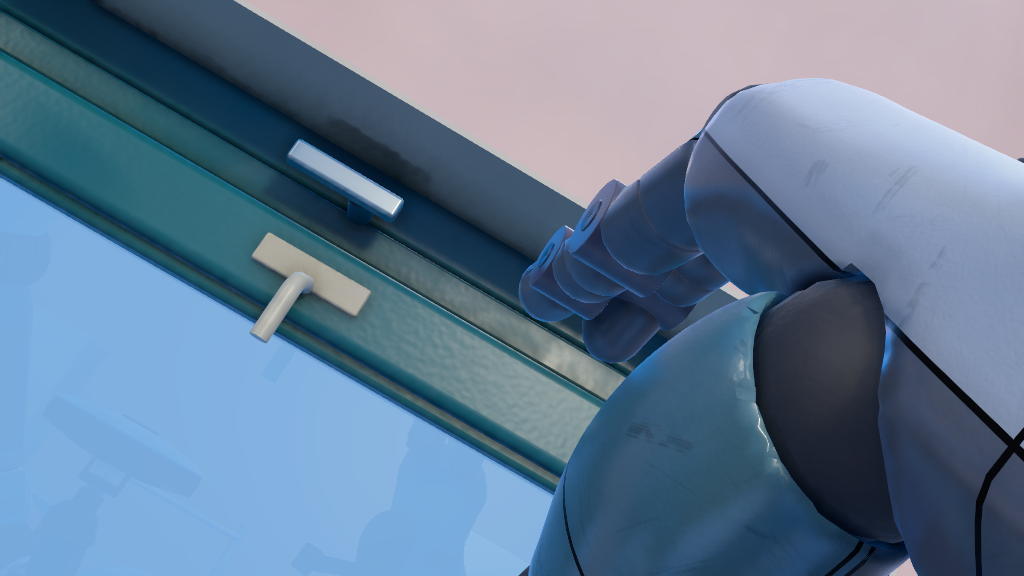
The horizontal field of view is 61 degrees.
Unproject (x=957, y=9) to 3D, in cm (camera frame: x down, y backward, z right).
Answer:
(-13.8, -42.8, 22.1)

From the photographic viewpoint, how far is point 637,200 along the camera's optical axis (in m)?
0.18

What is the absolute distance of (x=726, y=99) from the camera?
16.1 cm

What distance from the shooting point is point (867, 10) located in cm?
41.5

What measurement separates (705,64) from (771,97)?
10.24 inches

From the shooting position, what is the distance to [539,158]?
0.35 metres

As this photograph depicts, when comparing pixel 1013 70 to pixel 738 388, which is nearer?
pixel 738 388

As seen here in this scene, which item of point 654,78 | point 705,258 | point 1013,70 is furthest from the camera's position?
point 1013,70

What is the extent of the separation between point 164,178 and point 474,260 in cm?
14.2

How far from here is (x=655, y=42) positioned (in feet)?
1.25

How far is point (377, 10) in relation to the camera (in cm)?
35.7

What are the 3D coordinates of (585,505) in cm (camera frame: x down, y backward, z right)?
(2.8, -10.9, 0.9)

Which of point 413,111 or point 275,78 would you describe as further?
point 275,78

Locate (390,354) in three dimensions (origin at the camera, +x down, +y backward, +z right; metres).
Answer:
(0.029, -0.373, -0.053)

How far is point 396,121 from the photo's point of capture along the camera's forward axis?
364mm

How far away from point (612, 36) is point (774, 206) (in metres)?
0.28

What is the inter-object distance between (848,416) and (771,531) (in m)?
0.02

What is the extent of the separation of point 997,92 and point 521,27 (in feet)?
0.78

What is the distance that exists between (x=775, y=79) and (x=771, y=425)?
1.079 ft

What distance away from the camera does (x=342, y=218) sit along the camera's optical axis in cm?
40.3

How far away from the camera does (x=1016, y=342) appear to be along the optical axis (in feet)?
0.25

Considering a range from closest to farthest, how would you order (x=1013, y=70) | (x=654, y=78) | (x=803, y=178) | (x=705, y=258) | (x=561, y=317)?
(x=803, y=178) < (x=705, y=258) < (x=561, y=317) < (x=654, y=78) < (x=1013, y=70)

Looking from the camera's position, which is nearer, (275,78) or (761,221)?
(761,221)
